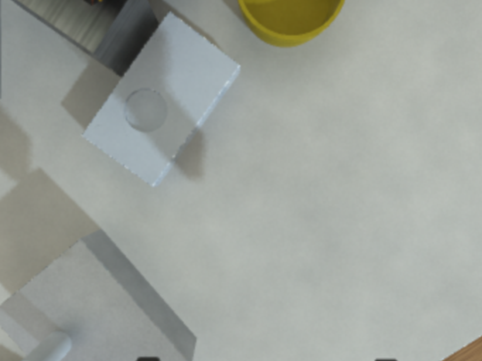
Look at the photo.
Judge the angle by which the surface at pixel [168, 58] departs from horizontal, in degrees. 0°
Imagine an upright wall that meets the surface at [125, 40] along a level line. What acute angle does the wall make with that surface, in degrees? 0°
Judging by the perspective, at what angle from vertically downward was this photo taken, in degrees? 2°
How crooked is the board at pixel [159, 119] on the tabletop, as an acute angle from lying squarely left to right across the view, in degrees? 54°
